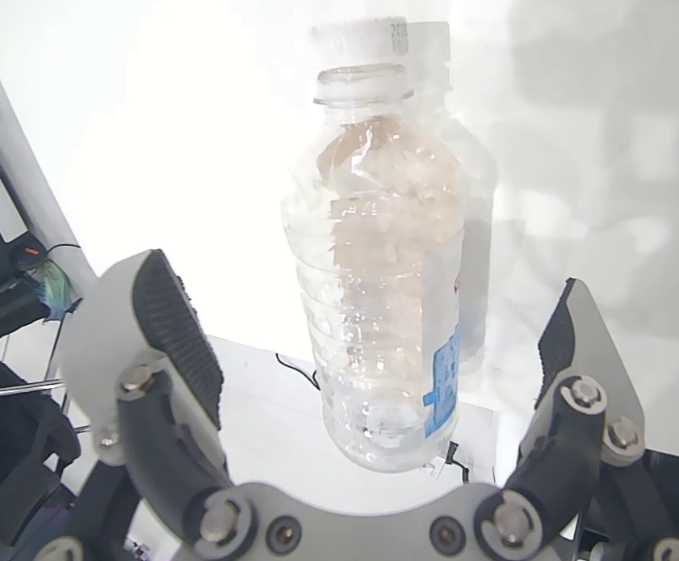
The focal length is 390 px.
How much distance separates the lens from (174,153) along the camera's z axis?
0.213m

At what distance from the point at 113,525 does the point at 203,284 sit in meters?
0.209

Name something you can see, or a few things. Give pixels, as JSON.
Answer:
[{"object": "clear plastic bottle", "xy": [385, 285]}]

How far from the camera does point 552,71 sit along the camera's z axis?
11.7 centimetres

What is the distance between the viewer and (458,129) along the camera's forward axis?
0.460 ft

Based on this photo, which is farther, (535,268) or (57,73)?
(57,73)

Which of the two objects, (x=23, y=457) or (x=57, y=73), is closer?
(x=57, y=73)

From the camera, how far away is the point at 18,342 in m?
1.859

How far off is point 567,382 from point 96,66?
257mm

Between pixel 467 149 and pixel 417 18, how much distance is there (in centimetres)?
4.9

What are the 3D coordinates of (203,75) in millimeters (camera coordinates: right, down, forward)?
(-63, -95, 178)

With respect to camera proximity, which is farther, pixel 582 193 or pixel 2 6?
pixel 2 6

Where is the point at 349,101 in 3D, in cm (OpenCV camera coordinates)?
(0.4, -7.1, 14.9)

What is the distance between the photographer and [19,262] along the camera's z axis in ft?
5.135

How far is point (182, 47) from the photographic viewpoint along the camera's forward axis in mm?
174

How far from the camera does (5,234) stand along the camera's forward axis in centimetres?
150.5

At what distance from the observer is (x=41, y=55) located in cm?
21.8

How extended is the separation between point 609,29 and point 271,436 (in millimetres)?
1766
